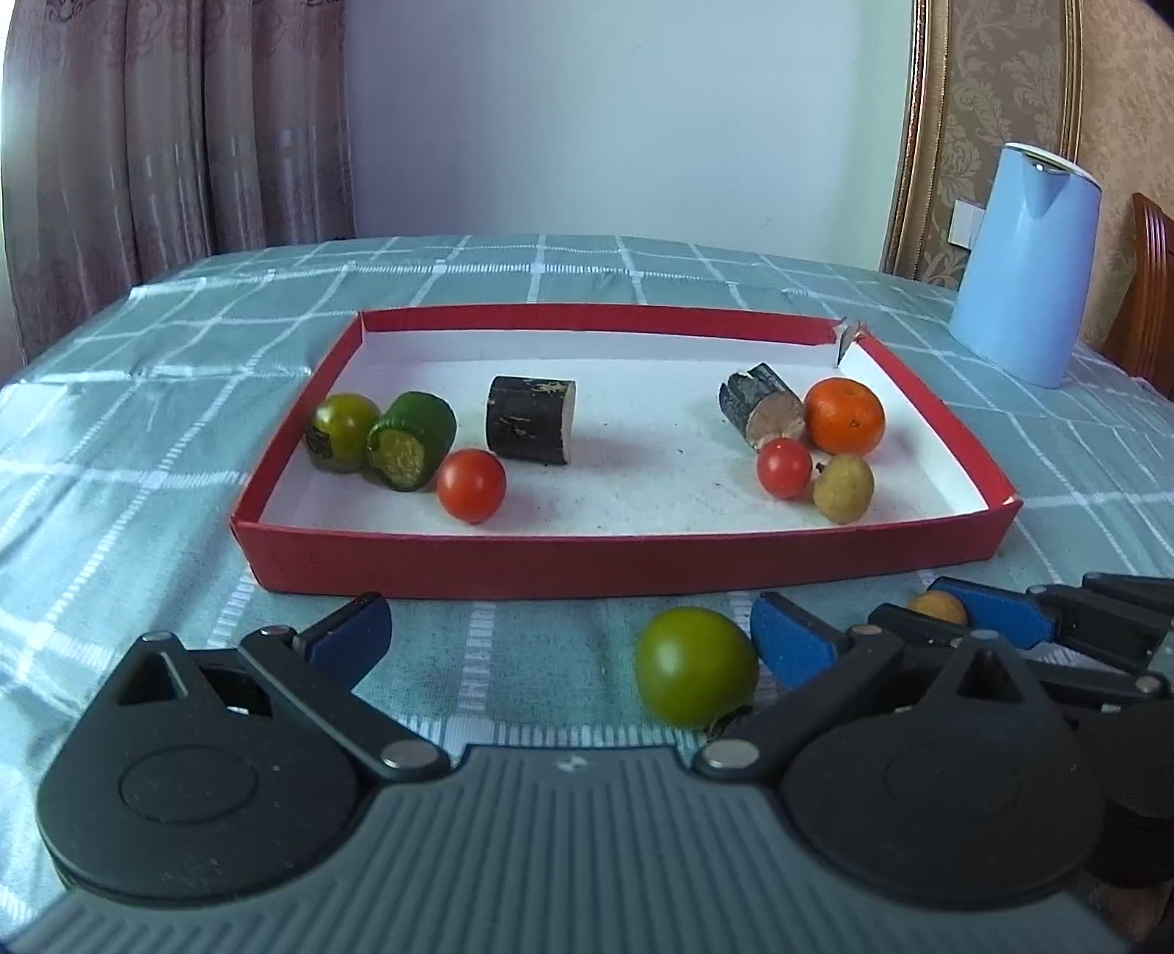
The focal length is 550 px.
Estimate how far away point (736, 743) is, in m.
0.06
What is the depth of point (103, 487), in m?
0.21
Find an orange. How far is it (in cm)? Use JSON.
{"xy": [845, 415], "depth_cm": 24.5}
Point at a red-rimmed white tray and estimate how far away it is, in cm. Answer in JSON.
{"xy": [658, 501], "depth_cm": 22.6}
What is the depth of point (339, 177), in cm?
112.4
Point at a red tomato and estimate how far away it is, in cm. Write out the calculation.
Position in the image: (470, 478)
Opposite edges: (471, 448), (471, 523)
Apparent size = 523 − 448 = 75 px
Real size ≈ 2.8 cm
Depth = focal length × real size / apparent size = 550 × 2.8 / 75 = 20.5 cm
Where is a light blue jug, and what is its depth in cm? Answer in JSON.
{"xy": [1025, 279], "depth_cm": 36.9}
